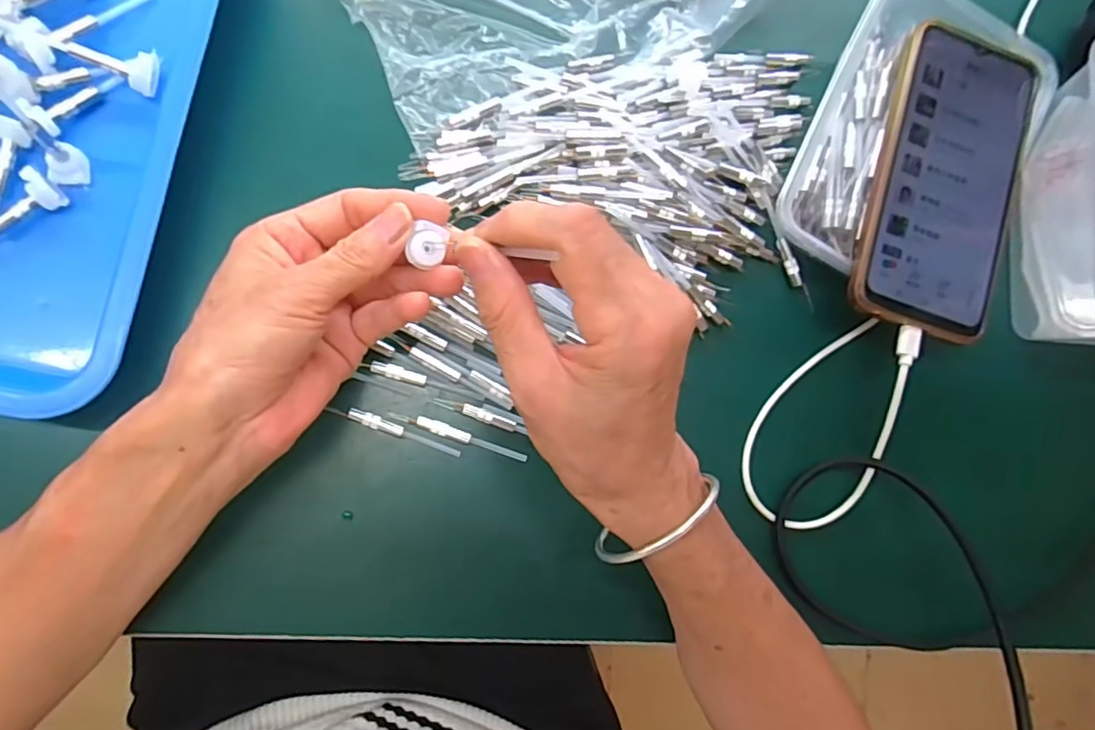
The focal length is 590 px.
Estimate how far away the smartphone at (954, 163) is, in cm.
32.0
